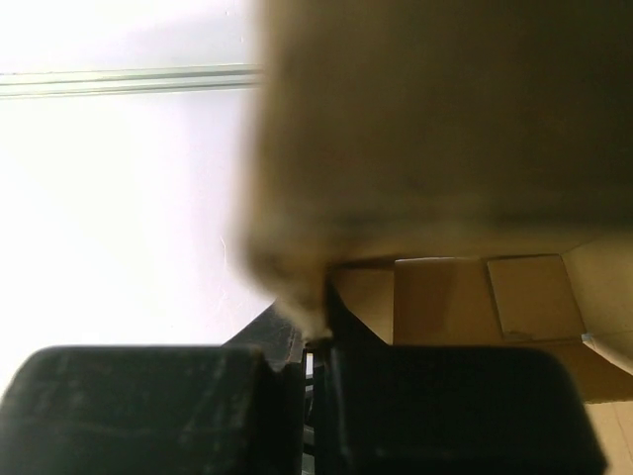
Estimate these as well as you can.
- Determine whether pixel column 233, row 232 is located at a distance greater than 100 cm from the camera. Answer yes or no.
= No
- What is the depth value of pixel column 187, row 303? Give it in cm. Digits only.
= 64.8
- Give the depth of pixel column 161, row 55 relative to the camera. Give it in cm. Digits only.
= 62.2
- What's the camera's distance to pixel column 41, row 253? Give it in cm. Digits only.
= 63.8
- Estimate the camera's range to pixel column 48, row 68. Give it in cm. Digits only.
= 62.6
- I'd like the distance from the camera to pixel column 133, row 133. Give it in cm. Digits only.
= 66.4
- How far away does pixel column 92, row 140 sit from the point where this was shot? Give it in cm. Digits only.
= 65.8
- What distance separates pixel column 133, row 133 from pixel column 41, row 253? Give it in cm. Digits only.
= 25.2
